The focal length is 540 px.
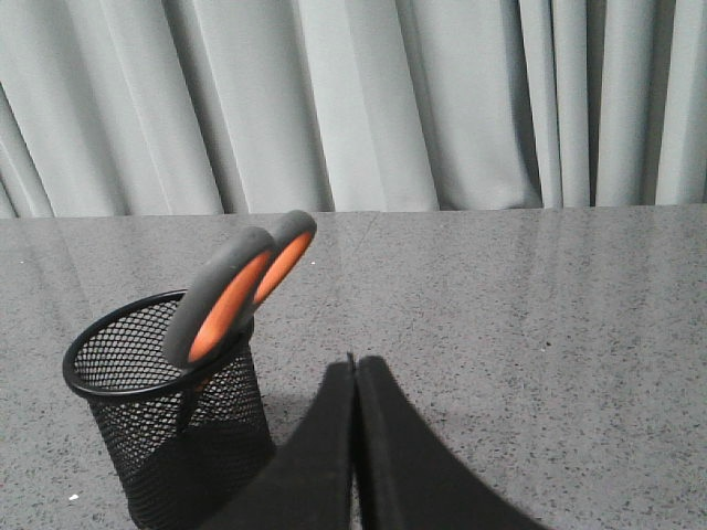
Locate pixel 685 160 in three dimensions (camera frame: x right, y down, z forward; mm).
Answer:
(332, -94, 553)

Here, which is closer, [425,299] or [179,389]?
[179,389]

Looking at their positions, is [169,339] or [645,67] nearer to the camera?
[169,339]

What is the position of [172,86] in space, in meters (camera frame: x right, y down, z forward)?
(-0.224, -0.202, 0.660)

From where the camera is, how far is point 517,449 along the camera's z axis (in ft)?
0.96

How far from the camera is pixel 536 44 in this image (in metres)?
0.54

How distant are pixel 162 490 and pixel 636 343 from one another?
301mm

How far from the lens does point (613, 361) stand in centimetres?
34.9

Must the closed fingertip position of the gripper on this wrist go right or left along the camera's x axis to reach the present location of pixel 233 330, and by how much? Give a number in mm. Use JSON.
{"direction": "left", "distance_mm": 56}

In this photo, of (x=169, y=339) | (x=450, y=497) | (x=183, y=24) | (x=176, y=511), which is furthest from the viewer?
(x=183, y=24)

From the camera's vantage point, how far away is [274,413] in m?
0.34

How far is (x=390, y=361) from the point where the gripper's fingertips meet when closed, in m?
0.27

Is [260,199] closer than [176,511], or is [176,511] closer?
[176,511]

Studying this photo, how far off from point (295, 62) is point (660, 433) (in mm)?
520

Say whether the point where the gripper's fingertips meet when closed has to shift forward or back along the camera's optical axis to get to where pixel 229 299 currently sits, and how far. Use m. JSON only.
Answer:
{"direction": "forward", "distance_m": 0.085}

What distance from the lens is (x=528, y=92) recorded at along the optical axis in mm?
586

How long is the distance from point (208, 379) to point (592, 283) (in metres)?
0.33

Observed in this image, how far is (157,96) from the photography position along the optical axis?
0.66m

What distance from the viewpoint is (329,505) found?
64 millimetres

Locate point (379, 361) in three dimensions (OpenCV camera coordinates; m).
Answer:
(0.004, 0.022, 0.112)

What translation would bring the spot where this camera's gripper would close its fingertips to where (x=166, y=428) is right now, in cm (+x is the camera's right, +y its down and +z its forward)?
(-8.4, 4.5, 12.0)

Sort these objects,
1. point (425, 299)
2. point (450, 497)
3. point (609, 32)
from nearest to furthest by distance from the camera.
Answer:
point (450, 497), point (425, 299), point (609, 32)

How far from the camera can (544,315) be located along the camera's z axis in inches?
15.97

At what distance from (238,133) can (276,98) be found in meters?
0.06

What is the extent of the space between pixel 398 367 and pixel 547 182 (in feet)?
1.08

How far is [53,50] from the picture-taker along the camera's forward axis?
27.02 inches

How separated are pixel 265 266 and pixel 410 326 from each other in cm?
23.0
